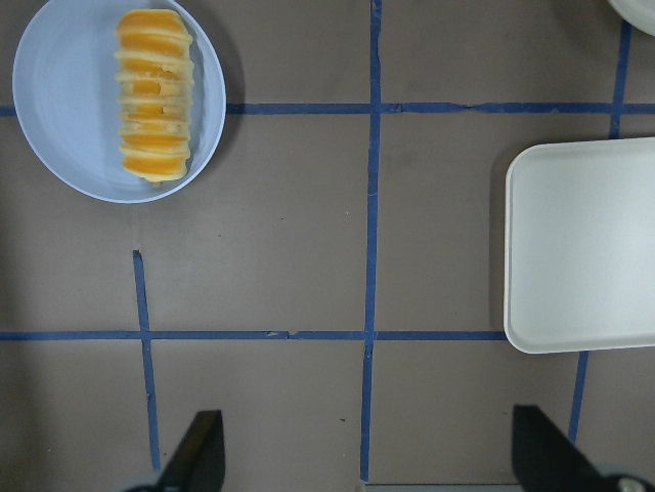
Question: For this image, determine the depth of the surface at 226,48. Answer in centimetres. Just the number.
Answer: 46

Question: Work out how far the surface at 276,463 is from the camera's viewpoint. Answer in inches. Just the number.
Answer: 22

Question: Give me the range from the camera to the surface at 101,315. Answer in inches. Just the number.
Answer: 20

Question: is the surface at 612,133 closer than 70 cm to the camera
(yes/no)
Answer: Yes

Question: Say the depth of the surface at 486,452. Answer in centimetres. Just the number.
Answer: 55

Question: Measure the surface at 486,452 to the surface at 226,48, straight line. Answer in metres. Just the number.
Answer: 0.52

